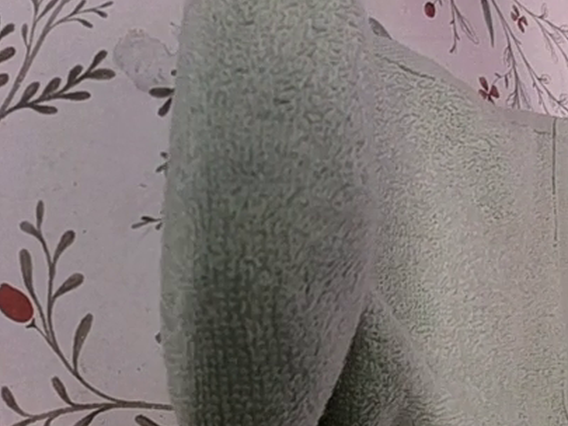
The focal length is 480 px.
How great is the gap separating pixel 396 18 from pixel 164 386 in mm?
146

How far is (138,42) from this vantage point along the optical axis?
0.393ft

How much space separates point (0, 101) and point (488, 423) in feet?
0.60

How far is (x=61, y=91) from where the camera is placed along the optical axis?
0.357 ft

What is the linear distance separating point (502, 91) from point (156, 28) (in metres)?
0.15

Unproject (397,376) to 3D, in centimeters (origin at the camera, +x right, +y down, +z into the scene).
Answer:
(3.2, 4.6, 12.7)

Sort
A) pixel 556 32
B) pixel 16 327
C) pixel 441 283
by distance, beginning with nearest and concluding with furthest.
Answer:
pixel 16 327 < pixel 441 283 < pixel 556 32

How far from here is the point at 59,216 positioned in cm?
10.5

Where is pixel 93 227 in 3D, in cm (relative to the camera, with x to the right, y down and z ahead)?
(-4.6, 0.4, 10.9)

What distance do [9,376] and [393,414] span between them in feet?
0.33

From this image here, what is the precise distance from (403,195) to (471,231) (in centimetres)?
3.4

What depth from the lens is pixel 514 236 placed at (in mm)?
169

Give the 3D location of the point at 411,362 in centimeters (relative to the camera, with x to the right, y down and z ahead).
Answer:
(3.8, 4.4, 13.3)

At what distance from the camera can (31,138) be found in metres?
0.10

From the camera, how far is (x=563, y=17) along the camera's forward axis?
0.23 m

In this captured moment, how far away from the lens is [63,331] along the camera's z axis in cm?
10.2

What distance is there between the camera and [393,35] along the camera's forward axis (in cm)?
16.2

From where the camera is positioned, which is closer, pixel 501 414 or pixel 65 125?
pixel 65 125

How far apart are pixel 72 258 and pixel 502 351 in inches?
5.76

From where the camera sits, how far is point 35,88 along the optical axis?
10.6 centimetres

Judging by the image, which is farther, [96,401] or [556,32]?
[556,32]

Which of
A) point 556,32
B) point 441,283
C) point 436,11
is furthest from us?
point 556,32
